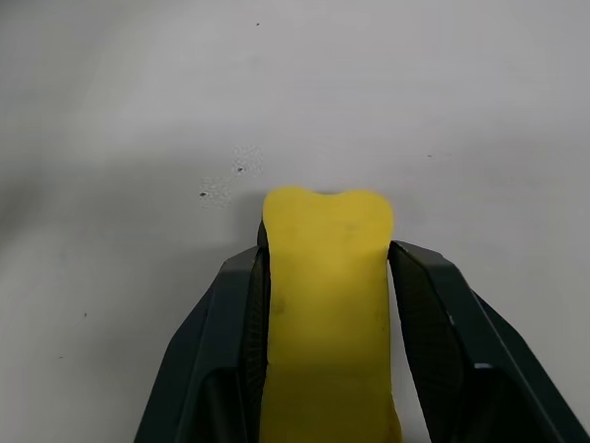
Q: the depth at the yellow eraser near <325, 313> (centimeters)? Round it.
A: 9 cm
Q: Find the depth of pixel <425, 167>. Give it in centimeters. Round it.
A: 13 cm
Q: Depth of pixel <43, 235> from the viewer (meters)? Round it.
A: 0.11 m
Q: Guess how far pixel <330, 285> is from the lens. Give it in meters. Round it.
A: 0.09 m
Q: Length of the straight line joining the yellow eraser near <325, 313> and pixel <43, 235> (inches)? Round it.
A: 3 in
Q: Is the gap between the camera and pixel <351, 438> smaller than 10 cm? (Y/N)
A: Y
